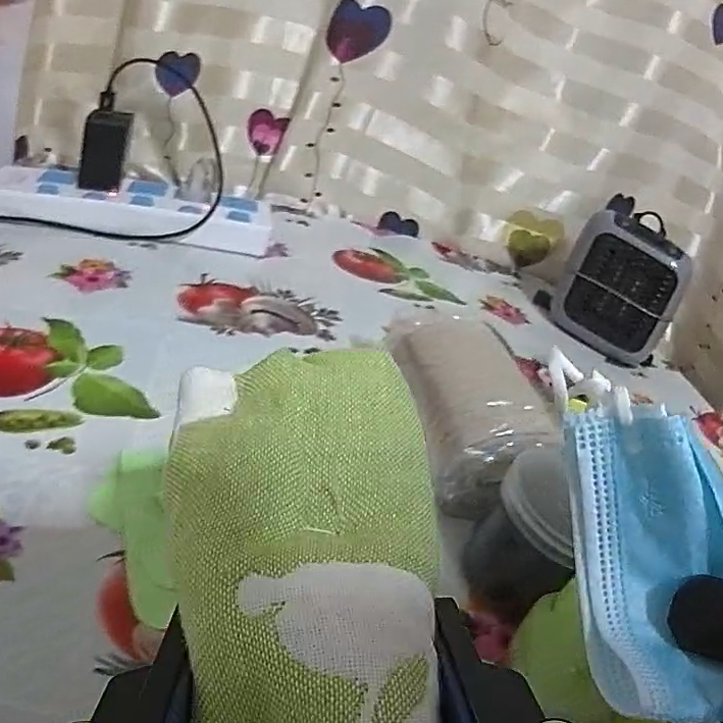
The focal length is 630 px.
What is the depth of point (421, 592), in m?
0.104
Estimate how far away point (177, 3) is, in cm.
45.8
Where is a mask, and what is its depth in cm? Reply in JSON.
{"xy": [650, 538], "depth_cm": 13.2}
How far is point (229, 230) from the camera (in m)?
0.498
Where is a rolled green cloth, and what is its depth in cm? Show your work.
Location: (303, 498)
Endpoints: (180, 620), (433, 612)
Span in the image = sqrt((433 - 180)^2 + (620 - 612)^2) = 253 px
Actual span ≈ 4.2 cm
Depth = focal length * actual span / span in the image = 630 * 4.2 / 253 = 10.5 cm
